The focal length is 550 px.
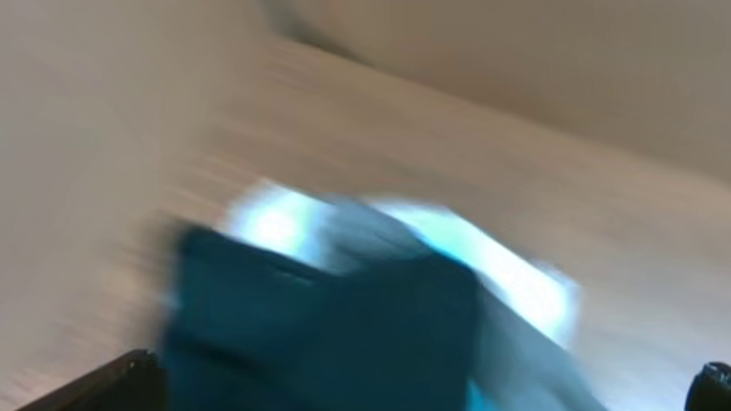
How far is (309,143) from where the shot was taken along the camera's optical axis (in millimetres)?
541

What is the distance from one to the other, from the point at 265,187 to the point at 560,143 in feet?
0.918

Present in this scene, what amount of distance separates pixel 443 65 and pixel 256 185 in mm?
207

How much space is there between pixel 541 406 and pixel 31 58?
1.354 ft

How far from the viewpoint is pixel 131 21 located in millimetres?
460

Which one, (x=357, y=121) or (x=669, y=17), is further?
(x=357, y=121)

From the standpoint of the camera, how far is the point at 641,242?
1.477ft

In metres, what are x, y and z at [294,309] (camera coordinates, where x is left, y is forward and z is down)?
(0.050, 0.411, 0.075)

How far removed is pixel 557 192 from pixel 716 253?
14.3 centimetres

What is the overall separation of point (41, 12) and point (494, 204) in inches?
14.57

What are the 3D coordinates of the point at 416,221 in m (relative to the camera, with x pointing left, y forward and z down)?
(-0.042, 0.441, 0.013)

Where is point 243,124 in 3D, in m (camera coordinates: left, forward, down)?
(0.119, 0.561, -0.080)

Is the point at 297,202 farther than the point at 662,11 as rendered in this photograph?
Yes

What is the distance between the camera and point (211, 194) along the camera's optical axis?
0.531 m

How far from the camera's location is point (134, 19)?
1.512ft

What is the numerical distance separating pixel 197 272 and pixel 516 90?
0.319 meters

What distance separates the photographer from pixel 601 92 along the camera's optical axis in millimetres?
438

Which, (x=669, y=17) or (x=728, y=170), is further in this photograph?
(x=728, y=170)

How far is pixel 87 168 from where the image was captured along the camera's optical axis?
1.554 feet

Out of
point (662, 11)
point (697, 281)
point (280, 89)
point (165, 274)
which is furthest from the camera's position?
point (280, 89)

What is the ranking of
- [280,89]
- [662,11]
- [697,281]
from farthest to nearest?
[280,89] > [697,281] > [662,11]

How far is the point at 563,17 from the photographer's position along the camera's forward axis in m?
0.388

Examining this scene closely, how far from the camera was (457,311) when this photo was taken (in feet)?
1.173
